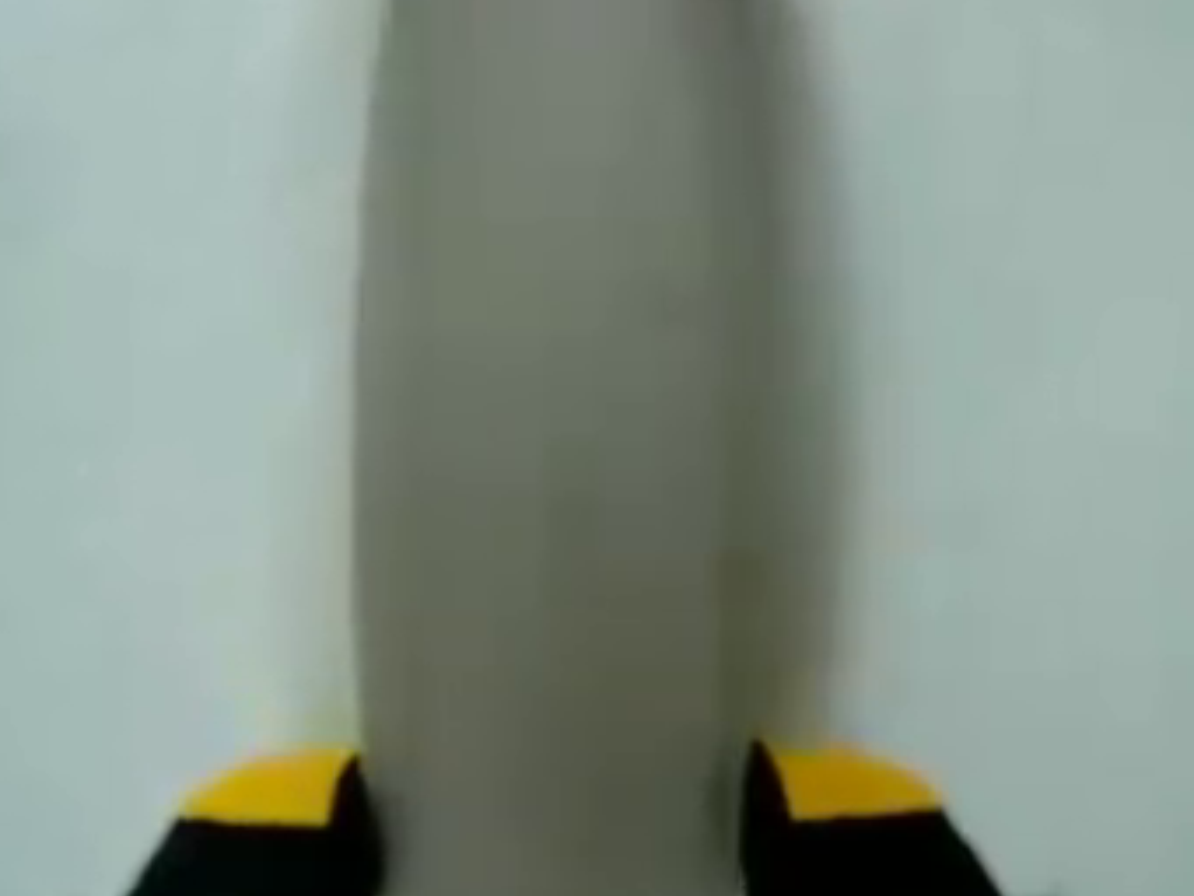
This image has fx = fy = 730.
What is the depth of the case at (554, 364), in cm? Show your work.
Real size ≈ 5.4 cm
Opposite edges: (359, 354), (758, 375)
Size in pixels = sqrt((758 - 359)^2 + (375 - 354)^2) = 400 px
Distance from the camera = focal length * real size / size in pixels = 730 * 5.4 / 400 = 9.9 cm
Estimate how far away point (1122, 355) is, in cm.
12.5
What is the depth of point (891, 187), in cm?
12.7
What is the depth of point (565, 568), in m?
0.089
